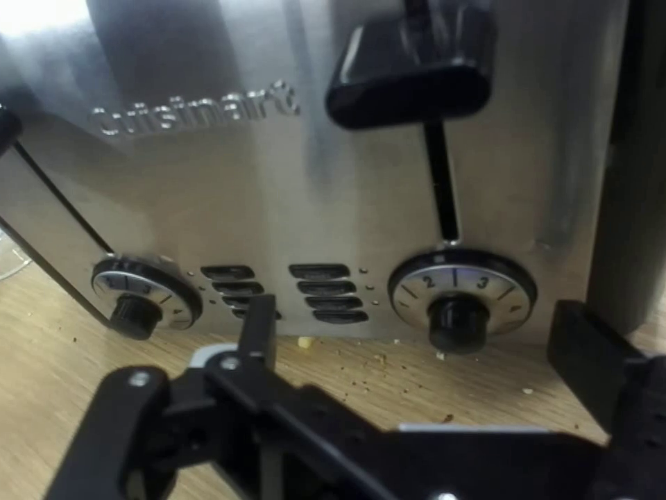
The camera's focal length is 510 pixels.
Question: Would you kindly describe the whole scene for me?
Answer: A brushed-metal appliance with two numbered dials, dark levers and rows of buttons stands on a light wood-look surface. Some crumbs are scattered in front of it, and the black jaws of a gripper reach in from the bottom of the view.

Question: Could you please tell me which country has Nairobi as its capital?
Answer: Kenya

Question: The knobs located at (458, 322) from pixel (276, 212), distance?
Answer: 72 mm.

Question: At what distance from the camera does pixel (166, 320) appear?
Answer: 230 mm.

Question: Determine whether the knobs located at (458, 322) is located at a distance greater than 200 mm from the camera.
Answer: No.

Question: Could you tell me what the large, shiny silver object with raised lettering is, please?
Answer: A toaster

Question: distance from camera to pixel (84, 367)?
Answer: 278 mm.

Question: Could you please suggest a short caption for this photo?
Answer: Robot gripper facing a Cuisinart toaster

